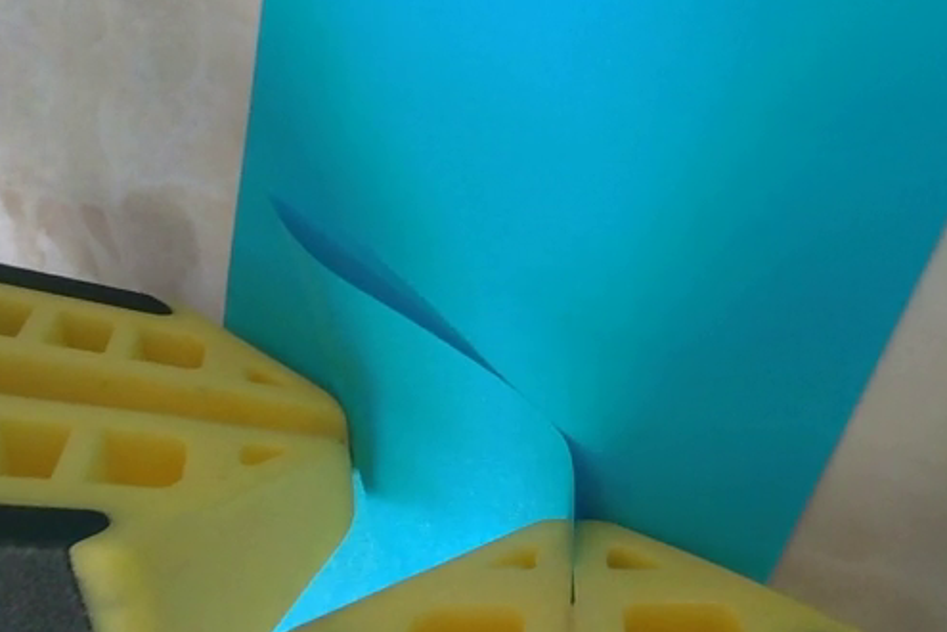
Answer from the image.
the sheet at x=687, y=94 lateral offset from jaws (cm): right: 1.2
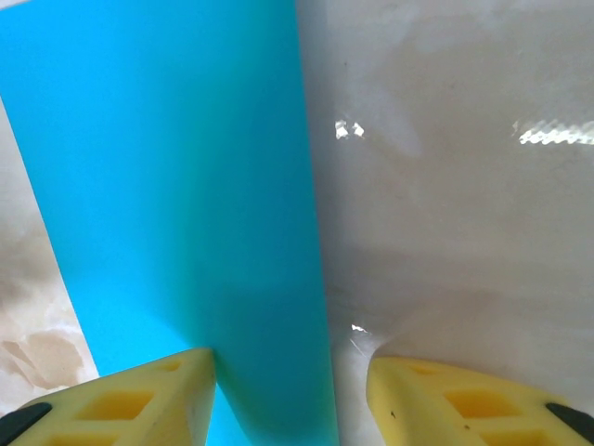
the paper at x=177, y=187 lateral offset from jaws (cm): left: 2.8
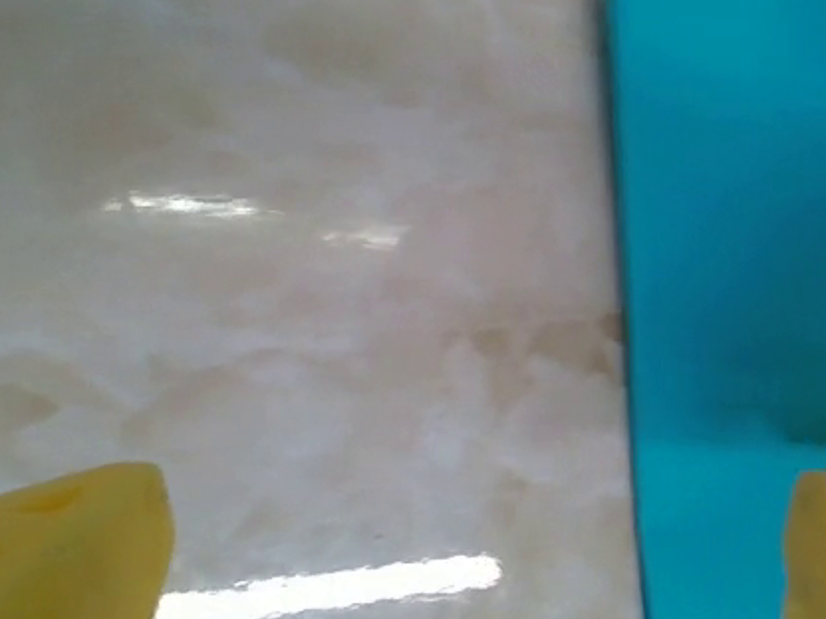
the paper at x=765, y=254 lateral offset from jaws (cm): right: 8.2
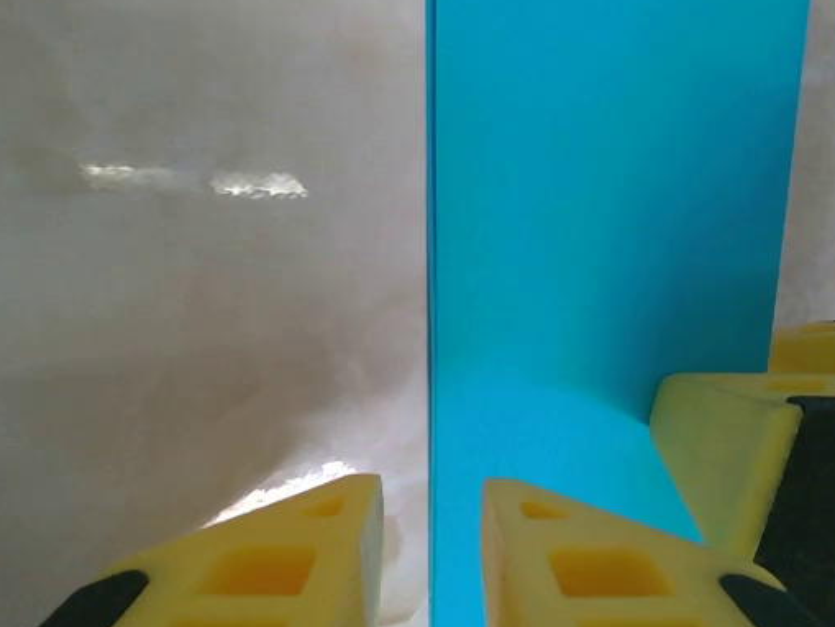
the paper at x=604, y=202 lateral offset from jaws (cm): right: 3.4
